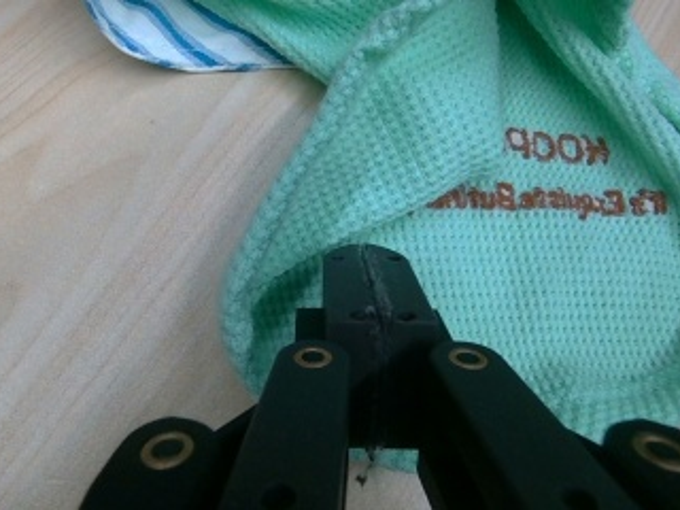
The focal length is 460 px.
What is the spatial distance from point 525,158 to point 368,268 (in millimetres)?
52

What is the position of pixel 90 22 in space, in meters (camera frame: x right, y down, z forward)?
(-0.071, -0.066, 0.127)

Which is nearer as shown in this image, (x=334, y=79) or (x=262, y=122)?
(x=334, y=79)

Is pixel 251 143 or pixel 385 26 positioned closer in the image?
pixel 385 26

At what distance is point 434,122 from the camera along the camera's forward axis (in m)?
0.098

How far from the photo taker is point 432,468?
0.239 feet

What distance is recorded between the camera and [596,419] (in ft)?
0.310

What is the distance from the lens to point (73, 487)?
3.76 inches

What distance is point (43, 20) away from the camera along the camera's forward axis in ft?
0.411

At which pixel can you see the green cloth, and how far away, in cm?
(528, 264), 10.2 cm

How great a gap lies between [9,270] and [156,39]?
72mm

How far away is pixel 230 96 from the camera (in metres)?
0.126

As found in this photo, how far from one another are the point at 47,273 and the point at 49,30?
0.231ft

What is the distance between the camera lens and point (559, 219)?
0.352 ft

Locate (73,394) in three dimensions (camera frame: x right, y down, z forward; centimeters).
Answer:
(-6.0, 3.1, 10.0)

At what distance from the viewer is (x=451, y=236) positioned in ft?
0.332

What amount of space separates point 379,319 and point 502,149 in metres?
0.056
